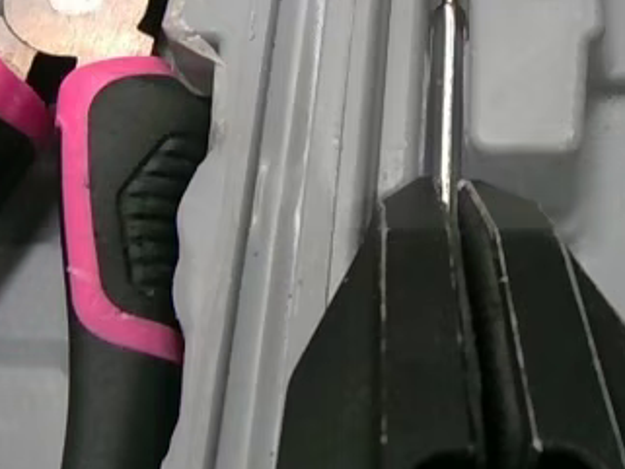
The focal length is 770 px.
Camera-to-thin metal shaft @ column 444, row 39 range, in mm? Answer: Around 110 mm.
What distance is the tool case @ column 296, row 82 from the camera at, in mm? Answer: Its depth is about 106 mm.
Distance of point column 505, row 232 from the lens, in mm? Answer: 81 mm or so.
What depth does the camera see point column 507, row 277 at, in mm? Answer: Roughly 72 mm.
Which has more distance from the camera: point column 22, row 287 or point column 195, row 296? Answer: That's point column 22, row 287.
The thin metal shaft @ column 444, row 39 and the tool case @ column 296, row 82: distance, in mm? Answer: Estimated: 23 mm.
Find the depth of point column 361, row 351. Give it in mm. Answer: Close to 68 mm.
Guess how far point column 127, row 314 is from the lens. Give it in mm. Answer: 98 mm.
